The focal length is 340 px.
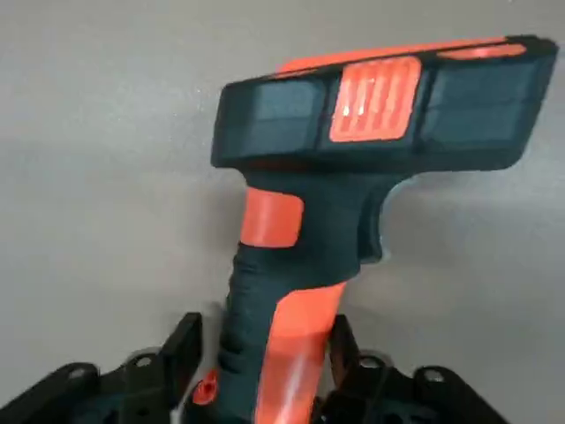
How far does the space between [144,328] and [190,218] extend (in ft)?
0.207

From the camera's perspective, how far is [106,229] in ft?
0.556

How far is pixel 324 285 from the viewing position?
0.392ft

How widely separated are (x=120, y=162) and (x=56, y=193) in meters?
0.037

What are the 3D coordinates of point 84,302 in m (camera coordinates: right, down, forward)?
(-0.103, 0.044, 0.175)

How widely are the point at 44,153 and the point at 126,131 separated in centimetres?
4.3

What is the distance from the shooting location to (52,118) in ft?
0.535

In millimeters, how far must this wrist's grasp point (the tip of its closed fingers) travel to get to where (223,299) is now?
29

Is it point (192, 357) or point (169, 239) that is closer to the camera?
point (192, 357)

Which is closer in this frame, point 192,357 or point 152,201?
point 192,357

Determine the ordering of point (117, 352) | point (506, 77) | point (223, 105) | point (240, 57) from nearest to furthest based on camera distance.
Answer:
point (506, 77) < point (223, 105) < point (240, 57) < point (117, 352)

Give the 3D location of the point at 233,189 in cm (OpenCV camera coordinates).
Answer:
(-2.4, -1.3, 16.5)

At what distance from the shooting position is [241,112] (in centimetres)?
10.8

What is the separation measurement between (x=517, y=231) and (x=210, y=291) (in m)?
0.153

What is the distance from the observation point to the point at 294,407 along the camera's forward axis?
0.129 m

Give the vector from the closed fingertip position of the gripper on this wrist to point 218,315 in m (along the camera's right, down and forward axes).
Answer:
(-0.025, 0.000, 0.018)

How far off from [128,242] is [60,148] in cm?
5.6

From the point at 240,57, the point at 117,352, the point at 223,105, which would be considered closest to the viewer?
the point at 223,105

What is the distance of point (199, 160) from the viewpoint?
164 millimetres

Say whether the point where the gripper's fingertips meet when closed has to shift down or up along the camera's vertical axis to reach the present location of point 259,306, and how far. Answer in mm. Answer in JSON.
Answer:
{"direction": "up", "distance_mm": 20}

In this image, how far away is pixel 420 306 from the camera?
6.67 inches

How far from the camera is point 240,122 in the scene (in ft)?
0.356

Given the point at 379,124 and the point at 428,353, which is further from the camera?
the point at 428,353

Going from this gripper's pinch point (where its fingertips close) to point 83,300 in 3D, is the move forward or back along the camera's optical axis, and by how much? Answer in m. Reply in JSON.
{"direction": "forward", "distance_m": 0.019}

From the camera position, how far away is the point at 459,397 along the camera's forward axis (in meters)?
0.088

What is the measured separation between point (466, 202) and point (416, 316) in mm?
61

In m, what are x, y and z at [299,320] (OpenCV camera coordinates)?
(0.006, 0.037, 0.121)
